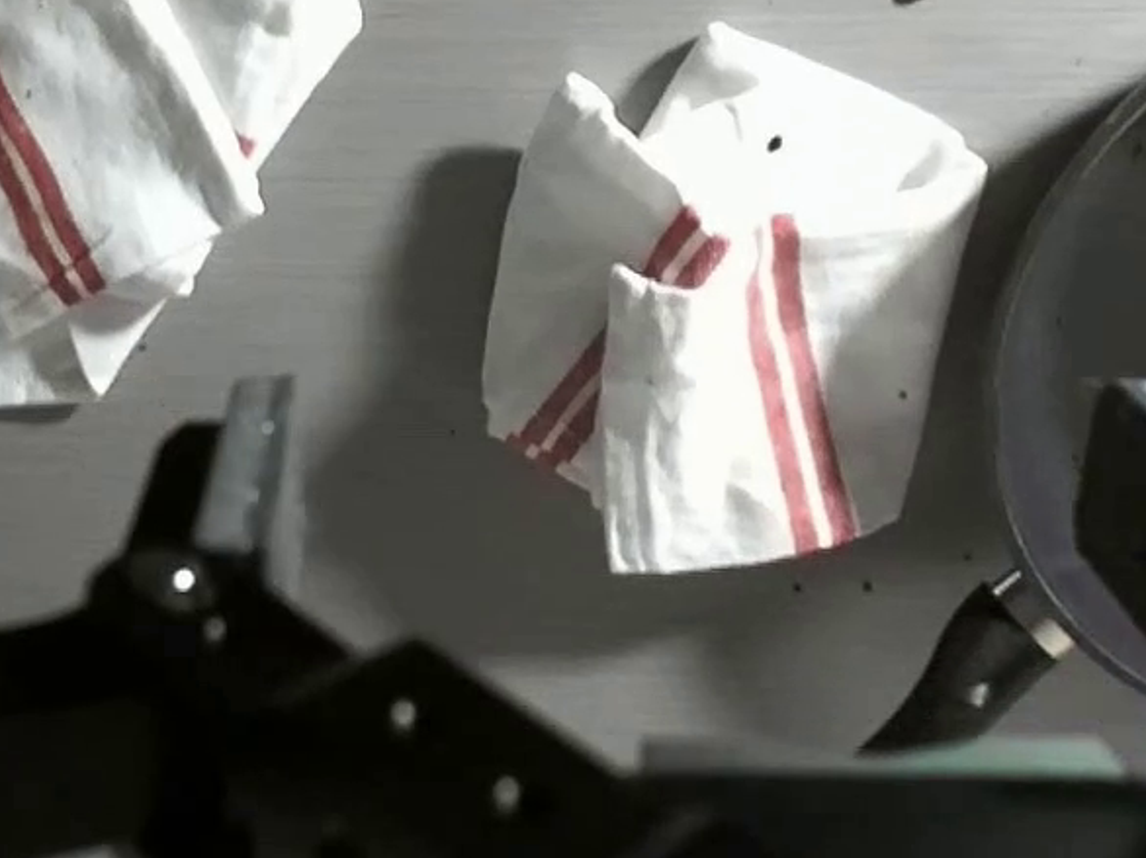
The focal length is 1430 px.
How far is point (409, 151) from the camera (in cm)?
56.2
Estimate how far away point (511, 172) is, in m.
0.559
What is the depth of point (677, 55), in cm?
53.8
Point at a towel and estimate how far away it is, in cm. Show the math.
Position in the image: (732, 243)
Endpoints: (652, 571), (782, 50)
Apparent size = sqrt((782 - 652)^2 + (571 - 50)^2) = 537 px
Real size: about 19.8 cm
Depth = focal length * real size / apparent size = 1430 * 19.8 / 537 = 52.7 cm
